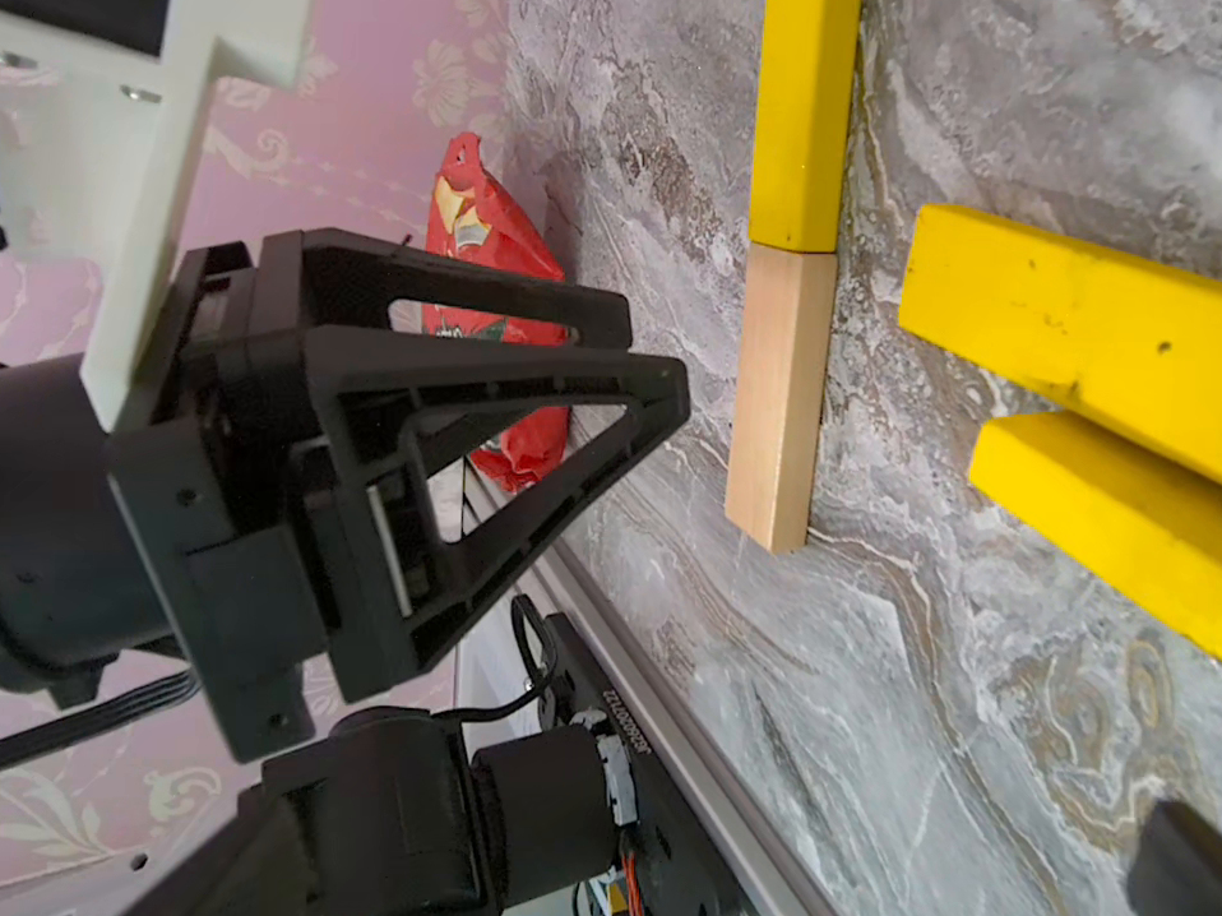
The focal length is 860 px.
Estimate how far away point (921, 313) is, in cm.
21.0
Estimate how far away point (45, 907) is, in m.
0.307
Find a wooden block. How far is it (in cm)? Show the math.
Position in the image: (786, 323)
Edges: (766, 548), (793, 253)
Size in the image = sqrt((793 - 766)**2 + (548 - 253)**2) = 296 px
Real size ~ 8.8 cm
Distance from the camera = focal length * real size / size in the image = 860 * 8.8 / 296 = 25.6 cm
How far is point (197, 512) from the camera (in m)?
0.136
